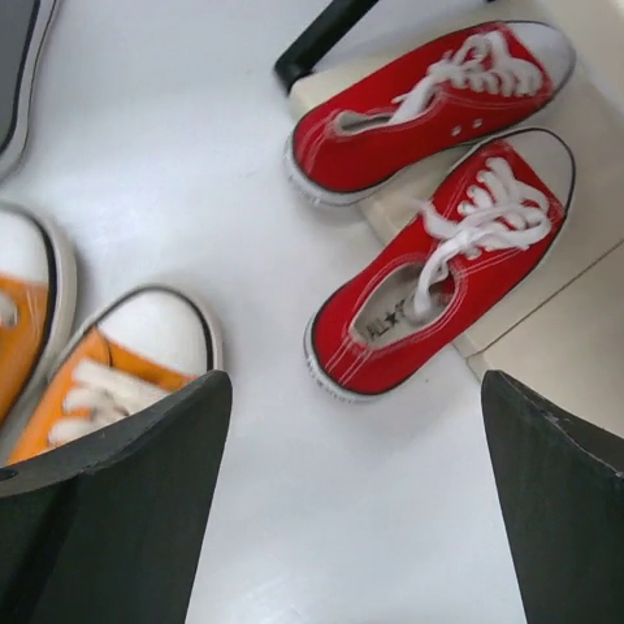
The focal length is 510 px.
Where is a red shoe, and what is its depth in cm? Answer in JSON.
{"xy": [488, 226], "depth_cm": 30.3}
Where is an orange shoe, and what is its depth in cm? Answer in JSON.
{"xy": [13, 265], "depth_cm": 27.1}
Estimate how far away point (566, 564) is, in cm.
9.0
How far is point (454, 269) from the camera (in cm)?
29.1
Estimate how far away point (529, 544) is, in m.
0.109
